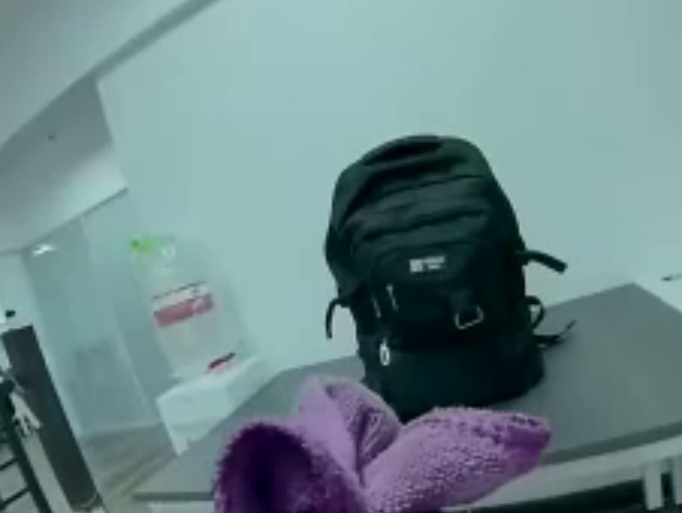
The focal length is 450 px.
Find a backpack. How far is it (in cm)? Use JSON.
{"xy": [430, 261], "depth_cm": 71.4}
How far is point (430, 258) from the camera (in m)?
0.714
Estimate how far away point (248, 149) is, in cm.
154.2
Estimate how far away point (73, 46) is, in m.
1.725
